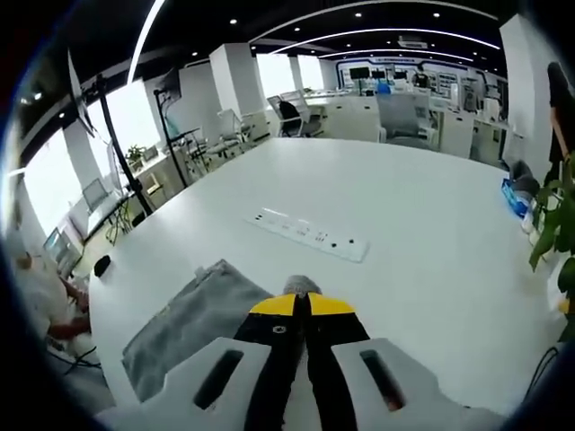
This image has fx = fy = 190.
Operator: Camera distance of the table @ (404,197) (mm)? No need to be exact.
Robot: Around 409 millimeters.
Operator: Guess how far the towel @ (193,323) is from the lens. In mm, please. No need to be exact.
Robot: It's roughly 244 millimeters from the lens.
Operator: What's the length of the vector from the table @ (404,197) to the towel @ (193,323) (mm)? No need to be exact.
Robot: 515 millimeters or so.
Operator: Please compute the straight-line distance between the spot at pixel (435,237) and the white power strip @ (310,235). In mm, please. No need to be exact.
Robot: I get 254 millimeters.
